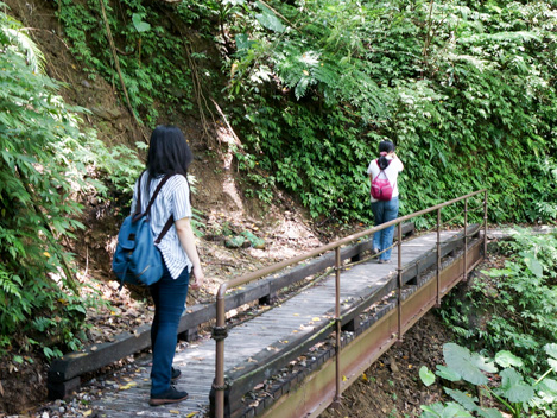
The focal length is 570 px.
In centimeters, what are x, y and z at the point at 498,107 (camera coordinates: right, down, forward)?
(509, -235, 1268)

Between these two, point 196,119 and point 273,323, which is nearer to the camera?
point 273,323

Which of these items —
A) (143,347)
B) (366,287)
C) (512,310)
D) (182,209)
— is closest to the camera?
(182,209)

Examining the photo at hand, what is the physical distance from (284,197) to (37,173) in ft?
18.5

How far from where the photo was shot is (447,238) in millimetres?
9019

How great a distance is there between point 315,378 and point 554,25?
12.8m

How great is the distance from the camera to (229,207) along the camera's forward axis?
902 centimetres

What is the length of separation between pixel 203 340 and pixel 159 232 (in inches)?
83.8

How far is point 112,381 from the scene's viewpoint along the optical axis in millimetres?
4720

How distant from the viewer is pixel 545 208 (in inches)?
494

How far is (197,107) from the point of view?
9.38 metres

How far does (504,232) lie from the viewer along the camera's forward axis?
11468 millimetres

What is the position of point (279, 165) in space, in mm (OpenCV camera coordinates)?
(56, -777, 10111)

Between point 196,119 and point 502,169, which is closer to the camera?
point 196,119

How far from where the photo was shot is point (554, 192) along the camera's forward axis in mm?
12943

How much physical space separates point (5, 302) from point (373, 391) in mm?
4143

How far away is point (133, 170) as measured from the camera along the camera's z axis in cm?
669

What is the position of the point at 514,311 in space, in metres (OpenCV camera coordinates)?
(3.72, 1.60, 8.74)

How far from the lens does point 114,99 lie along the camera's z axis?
8170mm

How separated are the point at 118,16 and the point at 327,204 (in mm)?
4563

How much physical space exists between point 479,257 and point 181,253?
706cm

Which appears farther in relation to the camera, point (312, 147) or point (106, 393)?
point (312, 147)

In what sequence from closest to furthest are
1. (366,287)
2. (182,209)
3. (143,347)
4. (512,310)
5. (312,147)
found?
(182,209), (143,347), (366,287), (512,310), (312,147)
